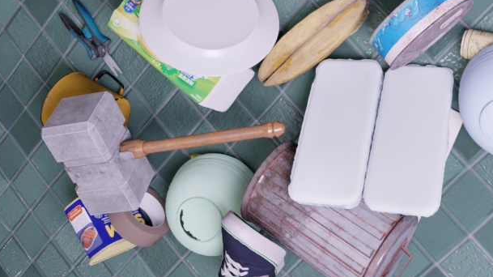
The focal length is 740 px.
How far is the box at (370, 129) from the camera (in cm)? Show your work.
Opposite edges: (297, 140), (454, 140)
Real size: about 19.5 cm
Size in the image = 454 - 297 = 157 px
Distance = focal length * real size / size in the image = 740 * 19.5 / 157 = 91.9 cm
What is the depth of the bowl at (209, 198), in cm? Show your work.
Opposite edges: (225, 154), (190, 251)
Real size: about 14.7 cm
Size in the image = sqrt((225 - 190)^2 + (251 - 154)^2) = 103 px
Distance = focal length * real size / size in the image = 740 * 14.7 / 103 = 105.6 cm
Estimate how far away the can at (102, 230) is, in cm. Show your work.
Opposite edges: (81, 244), (146, 213)
Real size: about 10.9 cm
Size in the image = sqrt((146 - 81)^2 + (244 - 213)^2) = 72 px
Distance = focal length * real size / size in the image = 740 * 10.9 / 72 = 112.0 cm
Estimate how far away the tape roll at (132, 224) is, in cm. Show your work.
Opposite edges: (115, 231), (163, 200)
Real size: about 8.6 cm
Size in the image = sqrt((163 - 115)^2 + (231 - 200)^2) = 57 px
Distance = focal length * real size / size in the image = 740 * 8.6 / 57 = 111.6 cm
